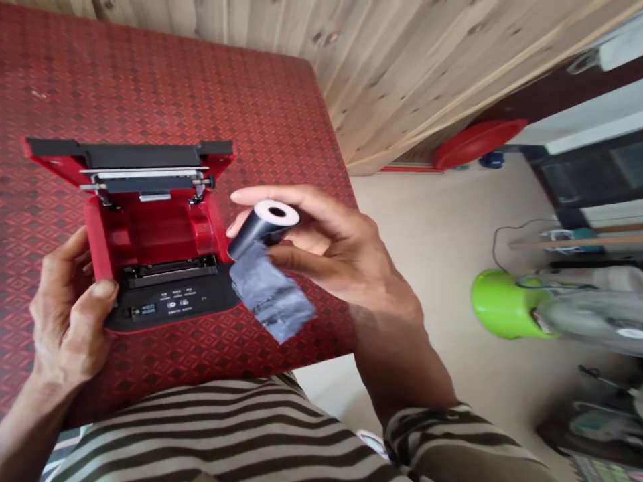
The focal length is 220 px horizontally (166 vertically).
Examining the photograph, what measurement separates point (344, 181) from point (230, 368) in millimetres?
423

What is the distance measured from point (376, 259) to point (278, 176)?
26.4cm

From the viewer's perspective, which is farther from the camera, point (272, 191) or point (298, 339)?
point (298, 339)

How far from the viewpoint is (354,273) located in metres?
0.159

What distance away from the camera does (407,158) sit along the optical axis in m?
1.854

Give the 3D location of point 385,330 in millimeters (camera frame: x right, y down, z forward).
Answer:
(49, 103, 227)

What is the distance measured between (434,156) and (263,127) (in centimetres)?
185.3

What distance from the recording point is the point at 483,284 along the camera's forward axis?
217.5 cm

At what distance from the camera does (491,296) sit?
2.170 m

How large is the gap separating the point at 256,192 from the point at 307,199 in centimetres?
3.2

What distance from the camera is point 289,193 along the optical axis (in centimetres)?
13.6

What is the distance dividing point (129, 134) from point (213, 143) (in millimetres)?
232

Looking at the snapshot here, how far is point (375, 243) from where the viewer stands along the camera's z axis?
16.0 centimetres

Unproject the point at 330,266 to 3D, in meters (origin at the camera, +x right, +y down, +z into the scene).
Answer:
(0.004, 0.022, 0.151)

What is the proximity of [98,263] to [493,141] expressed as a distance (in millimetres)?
2475

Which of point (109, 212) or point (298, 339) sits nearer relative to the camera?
point (109, 212)

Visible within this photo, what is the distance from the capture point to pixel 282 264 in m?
0.138

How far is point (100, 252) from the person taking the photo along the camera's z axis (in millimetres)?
122

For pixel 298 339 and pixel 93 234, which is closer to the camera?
pixel 93 234

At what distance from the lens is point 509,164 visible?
278.6cm

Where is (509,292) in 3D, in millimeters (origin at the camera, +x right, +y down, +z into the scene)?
(1195, 468, 2165)
